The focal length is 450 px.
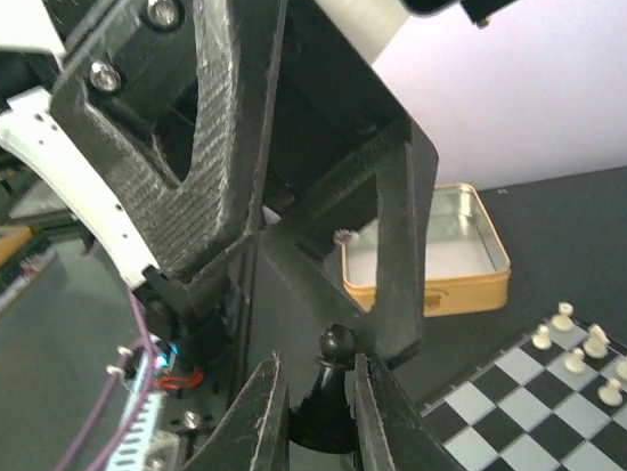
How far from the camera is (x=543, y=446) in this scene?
36.7 cm

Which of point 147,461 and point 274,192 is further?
point 147,461

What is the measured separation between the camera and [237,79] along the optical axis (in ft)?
0.255

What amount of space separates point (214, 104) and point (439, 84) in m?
0.647

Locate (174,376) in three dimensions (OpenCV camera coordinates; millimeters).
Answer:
(-150, 153, 483)

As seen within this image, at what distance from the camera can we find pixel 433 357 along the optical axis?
0.471 metres

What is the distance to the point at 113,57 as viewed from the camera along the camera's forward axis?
0.101m

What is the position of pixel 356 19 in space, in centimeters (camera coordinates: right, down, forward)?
(1.1, -5.8, 11.9)

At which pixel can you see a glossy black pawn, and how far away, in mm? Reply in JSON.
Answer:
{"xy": [330, 403], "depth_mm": 91}

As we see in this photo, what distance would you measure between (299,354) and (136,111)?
1.418ft

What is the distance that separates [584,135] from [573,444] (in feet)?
1.752

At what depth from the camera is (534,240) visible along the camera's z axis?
584 mm

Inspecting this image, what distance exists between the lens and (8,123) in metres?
0.375

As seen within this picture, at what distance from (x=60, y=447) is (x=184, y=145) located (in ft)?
1.564

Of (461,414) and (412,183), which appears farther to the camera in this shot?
(461,414)

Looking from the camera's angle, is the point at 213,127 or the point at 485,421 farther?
the point at 485,421

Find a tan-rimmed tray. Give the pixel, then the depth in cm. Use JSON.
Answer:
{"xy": [483, 277], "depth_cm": 47.6}

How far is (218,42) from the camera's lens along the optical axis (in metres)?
0.082

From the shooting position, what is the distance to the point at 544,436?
1.226 ft
